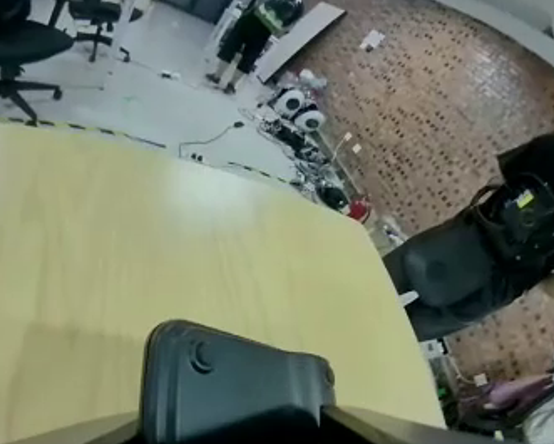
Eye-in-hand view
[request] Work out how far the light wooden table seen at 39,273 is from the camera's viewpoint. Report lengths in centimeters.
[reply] It's about 11.7 cm away.
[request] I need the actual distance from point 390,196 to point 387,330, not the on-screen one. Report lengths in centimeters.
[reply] About 265.9 cm apart.
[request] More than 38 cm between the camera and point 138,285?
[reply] no
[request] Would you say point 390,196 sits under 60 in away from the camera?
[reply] no
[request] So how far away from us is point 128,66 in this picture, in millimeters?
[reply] The camera is 1967 mm from point 128,66.
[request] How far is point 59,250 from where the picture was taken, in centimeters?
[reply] That's 13.5 cm.
